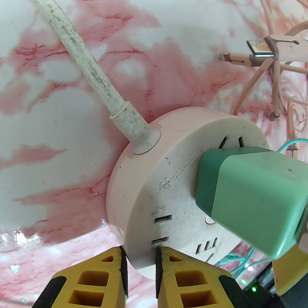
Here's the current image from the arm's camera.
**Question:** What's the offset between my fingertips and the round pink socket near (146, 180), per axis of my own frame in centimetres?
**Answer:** The round pink socket near (146, 180) is 0.7 centimeters right, 4.1 centimeters up and 0.1 centimeters back.

